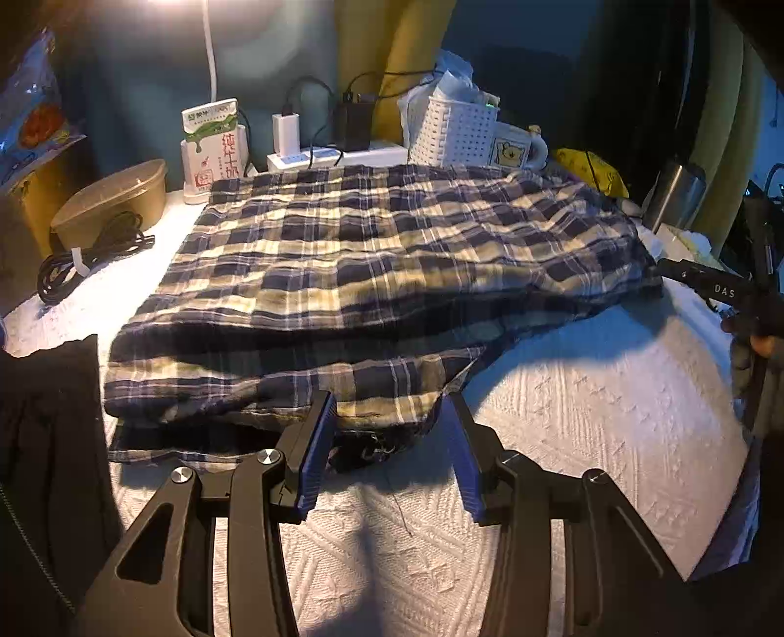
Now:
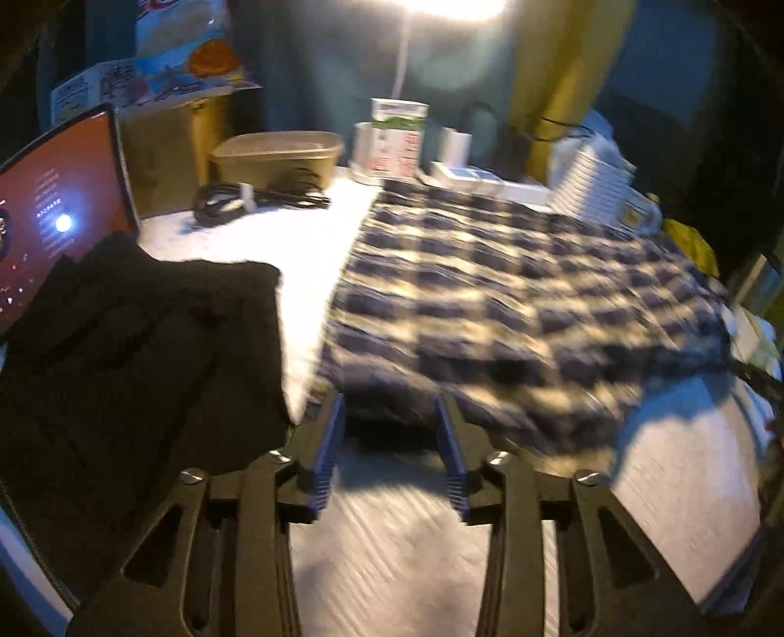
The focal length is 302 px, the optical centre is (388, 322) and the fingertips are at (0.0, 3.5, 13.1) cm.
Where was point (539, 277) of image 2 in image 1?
[365, 237]
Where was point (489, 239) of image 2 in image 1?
[311, 208]
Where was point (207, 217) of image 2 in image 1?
[51, 295]
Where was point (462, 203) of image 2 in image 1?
[289, 181]
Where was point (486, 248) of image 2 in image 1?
[302, 219]
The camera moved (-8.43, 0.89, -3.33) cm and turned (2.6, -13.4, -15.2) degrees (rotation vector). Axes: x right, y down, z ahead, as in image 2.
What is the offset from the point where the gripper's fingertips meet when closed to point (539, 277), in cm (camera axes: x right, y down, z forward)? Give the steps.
Same point in image 1: (365, 237)
Lens distortion: too large to triangulate
Depth ≈ 23.4 cm
Right of the camera ≈ 13.0 cm
Down from the camera ≈ -3.9 cm
Offset = (right, down, depth) − fingertips = (13.0, -3.9, 23.4) − (0.0, 3.5, 13.1) = (13.0, -7.4, 10.3) cm
Between the fingers? no
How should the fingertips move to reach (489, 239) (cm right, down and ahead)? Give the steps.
Same point in image 1: (311, 208)
Lens distortion: too large to triangulate
Depth ≈ 26.8 cm
Right of the camera ≈ 9.6 cm
Down from the camera ≈ -7.9 cm
Offset = (right, down, depth) − fingertips = (9.6, -7.9, 26.8) − (0.0, 3.5, 13.1) = (9.6, -11.4, 13.7) cm
Between the fingers? no
